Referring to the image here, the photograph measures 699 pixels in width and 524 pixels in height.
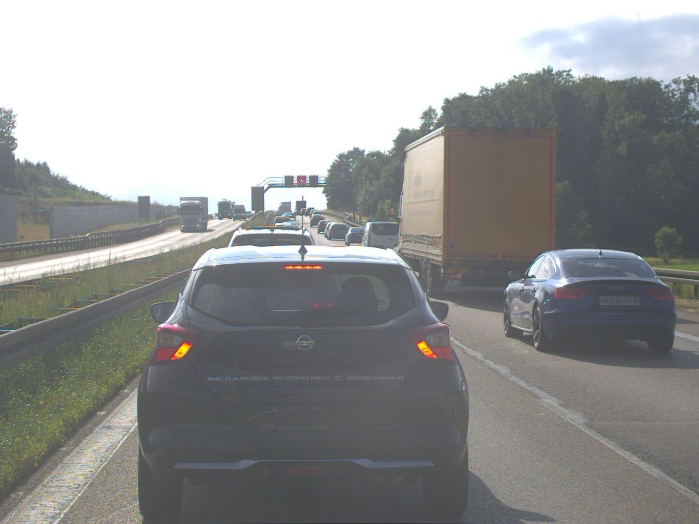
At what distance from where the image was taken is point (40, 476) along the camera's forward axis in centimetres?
959

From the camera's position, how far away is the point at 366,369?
7377 mm

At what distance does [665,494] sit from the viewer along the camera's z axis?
9.07 metres

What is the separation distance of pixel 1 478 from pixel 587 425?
17.4 feet

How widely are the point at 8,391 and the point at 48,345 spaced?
171 centimetres

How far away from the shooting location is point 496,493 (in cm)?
915

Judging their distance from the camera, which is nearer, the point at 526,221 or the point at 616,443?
the point at 616,443

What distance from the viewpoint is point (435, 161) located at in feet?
127

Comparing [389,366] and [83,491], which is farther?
[83,491]

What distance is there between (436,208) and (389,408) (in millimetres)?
30491

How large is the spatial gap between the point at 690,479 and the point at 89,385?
6076 millimetres

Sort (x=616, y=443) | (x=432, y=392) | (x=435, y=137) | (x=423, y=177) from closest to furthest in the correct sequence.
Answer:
(x=432, y=392) → (x=616, y=443) → (x=423, y=177) → (x=435, y=137)

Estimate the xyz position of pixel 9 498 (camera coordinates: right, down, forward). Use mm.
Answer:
(-1953, 1350, 8606)

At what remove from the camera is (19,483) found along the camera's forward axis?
8.86 m

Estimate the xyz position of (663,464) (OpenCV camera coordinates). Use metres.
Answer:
(2.12, 1.36, 10.10)

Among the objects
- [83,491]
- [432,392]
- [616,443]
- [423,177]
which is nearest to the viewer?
[432,392]

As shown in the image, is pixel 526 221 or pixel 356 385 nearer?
pixel 356 385

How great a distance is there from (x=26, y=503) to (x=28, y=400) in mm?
2783

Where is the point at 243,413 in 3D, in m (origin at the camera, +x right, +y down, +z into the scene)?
(-0.53, 0.75, 7.48)

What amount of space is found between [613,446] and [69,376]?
5116mm

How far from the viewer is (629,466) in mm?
9975

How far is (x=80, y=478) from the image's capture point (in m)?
9.37

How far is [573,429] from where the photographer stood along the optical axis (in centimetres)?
1197
